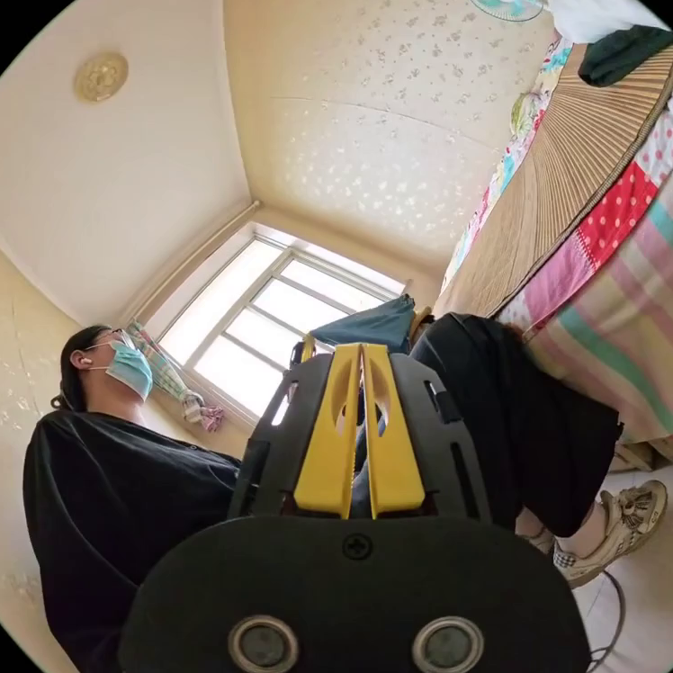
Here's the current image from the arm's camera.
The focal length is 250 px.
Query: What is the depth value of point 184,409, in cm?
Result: 163.5 cm.
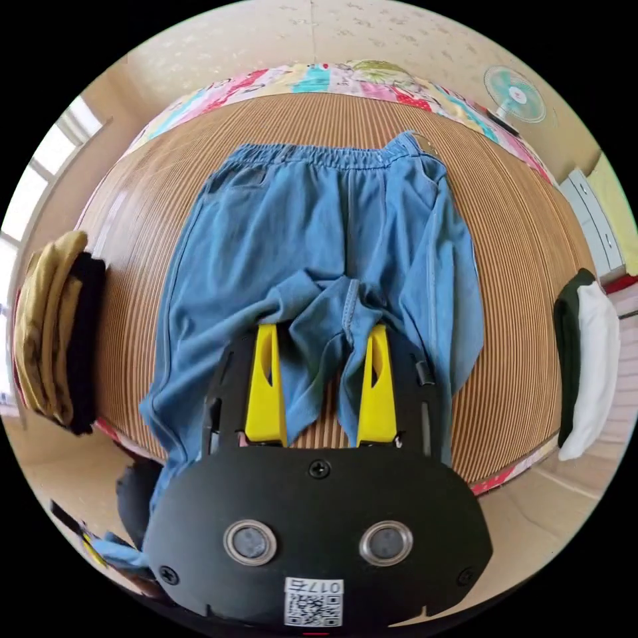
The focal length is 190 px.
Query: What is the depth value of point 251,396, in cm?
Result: 7.2 cm.
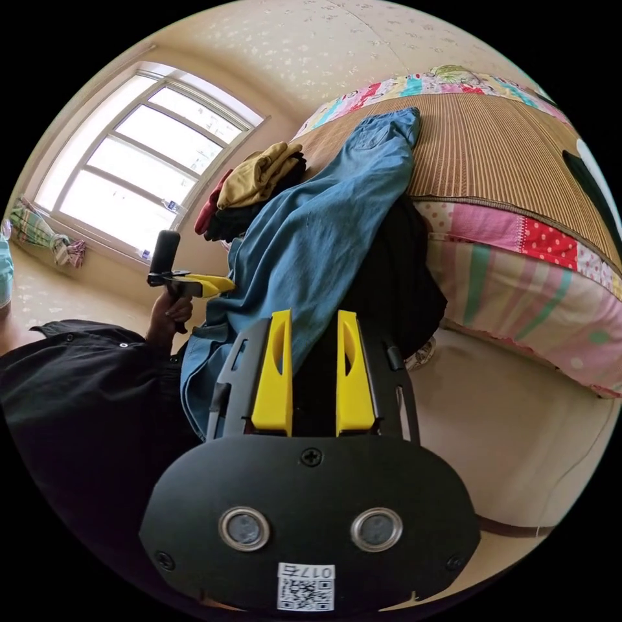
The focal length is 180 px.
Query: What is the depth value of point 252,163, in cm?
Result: 45.2 cm.
